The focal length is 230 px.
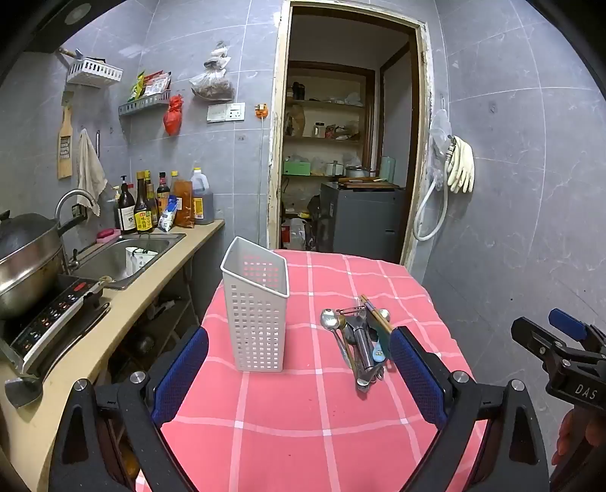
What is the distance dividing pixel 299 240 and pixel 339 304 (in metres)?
1.558

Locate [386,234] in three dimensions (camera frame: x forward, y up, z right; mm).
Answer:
(1475, 198, 580)

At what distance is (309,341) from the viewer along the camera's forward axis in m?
0.377

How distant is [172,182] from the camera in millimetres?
929

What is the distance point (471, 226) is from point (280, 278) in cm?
86.8

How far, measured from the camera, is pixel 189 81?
668 mm

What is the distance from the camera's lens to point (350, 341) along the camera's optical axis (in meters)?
0.380

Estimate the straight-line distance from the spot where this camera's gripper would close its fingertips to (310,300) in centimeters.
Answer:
35.6

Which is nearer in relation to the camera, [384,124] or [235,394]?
[235,394]

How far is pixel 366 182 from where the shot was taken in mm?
1486

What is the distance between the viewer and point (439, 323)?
1.399 ft

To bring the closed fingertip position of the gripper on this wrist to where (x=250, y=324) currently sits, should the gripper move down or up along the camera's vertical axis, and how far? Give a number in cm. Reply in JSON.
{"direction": "down", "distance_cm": 3.9}

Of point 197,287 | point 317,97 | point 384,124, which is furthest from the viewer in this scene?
point 317,97

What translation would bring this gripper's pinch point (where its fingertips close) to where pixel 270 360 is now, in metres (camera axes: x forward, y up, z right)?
(0.170, -0.099, -0.040)

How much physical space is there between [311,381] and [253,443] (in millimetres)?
127

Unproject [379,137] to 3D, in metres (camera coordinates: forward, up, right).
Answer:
(1.831, 1.173, 0.742)

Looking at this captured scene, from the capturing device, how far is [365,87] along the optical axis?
171.1 cm

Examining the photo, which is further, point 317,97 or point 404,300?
point 317,97

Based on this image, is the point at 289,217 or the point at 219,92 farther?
the point at 289,217

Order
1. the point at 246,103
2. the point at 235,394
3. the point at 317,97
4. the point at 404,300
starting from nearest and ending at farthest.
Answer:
the point at 235,394 < the point at 404,300 < the point at 246,103 < the point at 317,97

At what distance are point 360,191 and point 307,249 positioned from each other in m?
0.815

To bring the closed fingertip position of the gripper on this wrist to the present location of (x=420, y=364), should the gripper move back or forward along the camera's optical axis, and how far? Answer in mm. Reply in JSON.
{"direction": "back", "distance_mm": 54}

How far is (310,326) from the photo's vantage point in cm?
41.0

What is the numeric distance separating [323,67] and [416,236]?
1897 mm

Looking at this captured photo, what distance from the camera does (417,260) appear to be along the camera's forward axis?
1.135m

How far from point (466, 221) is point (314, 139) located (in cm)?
172.3

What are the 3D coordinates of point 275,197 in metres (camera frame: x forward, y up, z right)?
(1.016, 0.298, -0.105)
